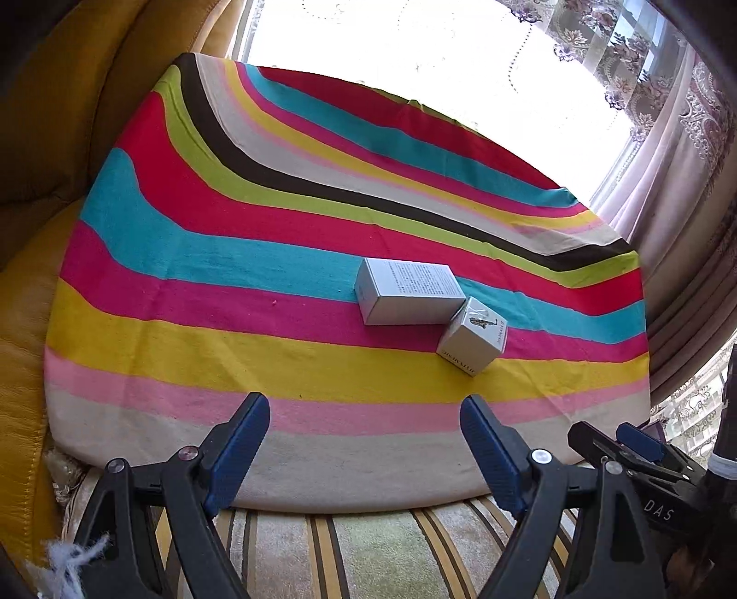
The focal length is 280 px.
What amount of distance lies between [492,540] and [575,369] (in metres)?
0.263

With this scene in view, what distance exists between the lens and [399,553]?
11.3 cm

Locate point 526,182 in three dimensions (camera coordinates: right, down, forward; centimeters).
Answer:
(40.7, -34.0, 56.3)

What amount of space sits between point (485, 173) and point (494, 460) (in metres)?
0.639

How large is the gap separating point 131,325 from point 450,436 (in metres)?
0.242

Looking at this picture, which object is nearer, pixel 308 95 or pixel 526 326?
pixel 526 326

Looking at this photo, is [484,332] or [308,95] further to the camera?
[308,95]

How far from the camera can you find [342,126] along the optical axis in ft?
1.461

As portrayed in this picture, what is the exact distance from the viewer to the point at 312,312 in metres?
0.216

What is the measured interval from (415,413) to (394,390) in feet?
0.073

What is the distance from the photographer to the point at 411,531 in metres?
0.132

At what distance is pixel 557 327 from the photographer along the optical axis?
1.092 feet

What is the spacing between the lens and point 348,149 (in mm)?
446

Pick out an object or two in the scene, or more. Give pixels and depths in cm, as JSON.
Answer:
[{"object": "longer white box", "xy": [408, 290], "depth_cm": 21.0}, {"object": "striped cloth", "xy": [231, 277], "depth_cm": 21.1}, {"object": "small cube box", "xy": [475, 337], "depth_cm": 20.0}]

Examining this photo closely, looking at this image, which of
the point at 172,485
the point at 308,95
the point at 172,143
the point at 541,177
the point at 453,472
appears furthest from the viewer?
the point at 541,177

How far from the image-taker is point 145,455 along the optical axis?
11.1cm

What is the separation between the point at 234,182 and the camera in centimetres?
28.3

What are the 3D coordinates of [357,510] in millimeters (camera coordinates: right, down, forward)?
(-3, 112, 139)
